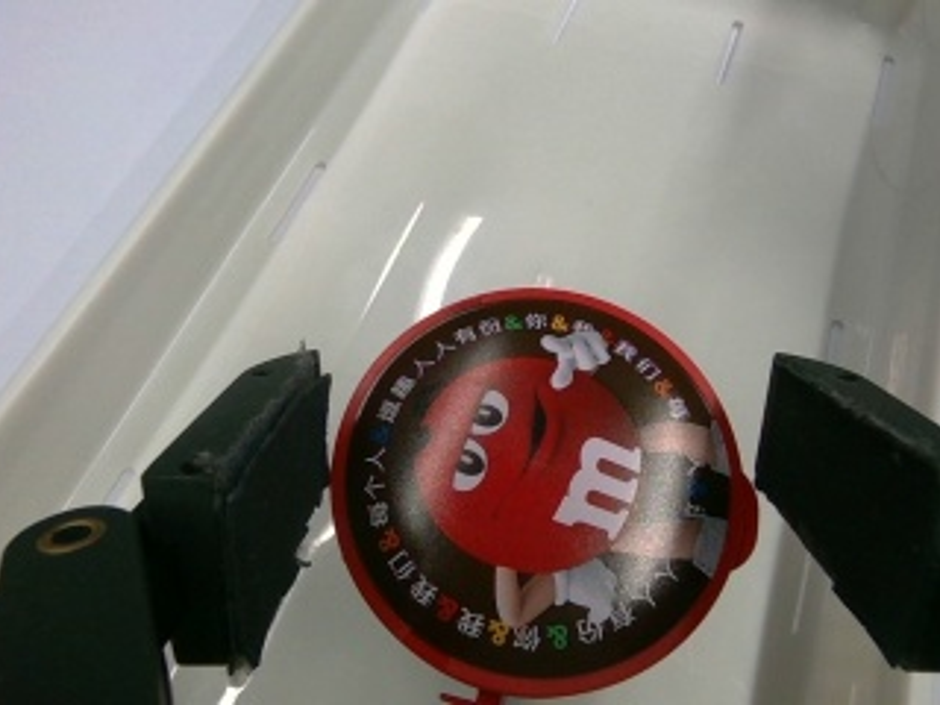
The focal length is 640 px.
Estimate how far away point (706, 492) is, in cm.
9.4
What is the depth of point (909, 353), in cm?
16.0
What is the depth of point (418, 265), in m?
0.21
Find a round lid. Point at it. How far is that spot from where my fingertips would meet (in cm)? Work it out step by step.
Where the fingertips would meet: pixel (542, 395), depth ≈ 11.4 cm
Round lid: pixel (544, 494), depth ≈ 9.6 cm
Forward = object depth - fingertip depth = 9.6 - 11.4 = -1.8 cm
Right of the fingertips ≈ -0.1 cm
Down from the fingertips ≈ 1.4 cm
Distance = √(forward² + right² + down²) = √((-1.8)² + (-0.1)² + 1.4²) = 2.3 cm
